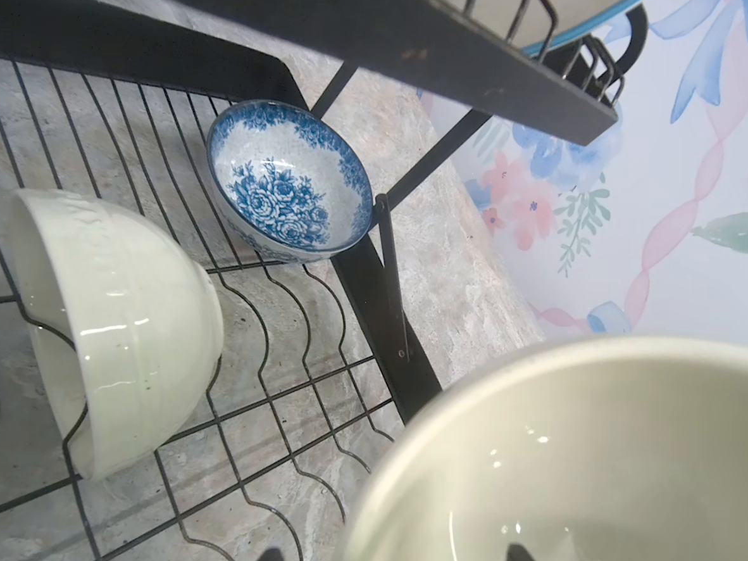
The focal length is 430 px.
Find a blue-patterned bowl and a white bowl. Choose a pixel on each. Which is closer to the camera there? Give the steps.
Blue-patterned bowl: at (289, 186), depth ≈ 33.8 cm
White bowl: at (112, 284), depth ≈ 14.7 cm
Comparison: 14.7 < 33.8
Closer to the camera: white bowl
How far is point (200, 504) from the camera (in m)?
0.241
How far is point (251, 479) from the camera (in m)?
0.266
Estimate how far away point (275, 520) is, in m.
0.270
